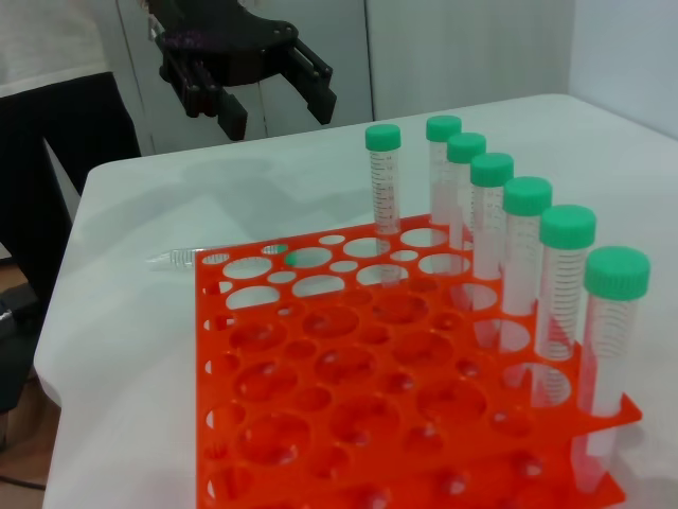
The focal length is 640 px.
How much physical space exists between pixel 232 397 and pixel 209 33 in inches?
10.03

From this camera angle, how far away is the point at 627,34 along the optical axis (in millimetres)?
686

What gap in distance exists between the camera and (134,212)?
59.4 cm

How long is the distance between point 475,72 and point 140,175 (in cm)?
85.5

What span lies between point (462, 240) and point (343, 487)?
0.179 metres

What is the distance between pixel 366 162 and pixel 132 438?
1.311ft

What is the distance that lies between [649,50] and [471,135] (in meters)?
0.424

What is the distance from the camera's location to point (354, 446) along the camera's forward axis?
9.49 inches

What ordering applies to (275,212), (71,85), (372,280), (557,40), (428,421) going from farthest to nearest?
(71,85) → (557,40) → (275,212) → (372,280) → (428,421)

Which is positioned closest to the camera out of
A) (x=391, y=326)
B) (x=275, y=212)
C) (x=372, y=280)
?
(x=391, y=326)

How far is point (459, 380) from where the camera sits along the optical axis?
0.268 m

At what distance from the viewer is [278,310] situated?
1.076ft

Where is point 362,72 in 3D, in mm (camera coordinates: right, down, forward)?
(48, -532, 1861)

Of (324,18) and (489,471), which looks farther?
(324,18)

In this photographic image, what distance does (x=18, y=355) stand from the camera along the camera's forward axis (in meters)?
1.506

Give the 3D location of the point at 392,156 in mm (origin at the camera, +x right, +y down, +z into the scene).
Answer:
(27, -58, 368)

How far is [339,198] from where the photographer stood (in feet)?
1.929

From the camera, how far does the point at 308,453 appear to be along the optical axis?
24.1 centimetres

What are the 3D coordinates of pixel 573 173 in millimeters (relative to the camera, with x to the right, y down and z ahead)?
(209, -77, 594)

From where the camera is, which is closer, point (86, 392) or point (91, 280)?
point (86, 392)

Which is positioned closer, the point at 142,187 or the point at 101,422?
the point at 101,422

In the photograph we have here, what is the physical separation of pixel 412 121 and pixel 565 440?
57.9cm

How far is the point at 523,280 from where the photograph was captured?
0.294m
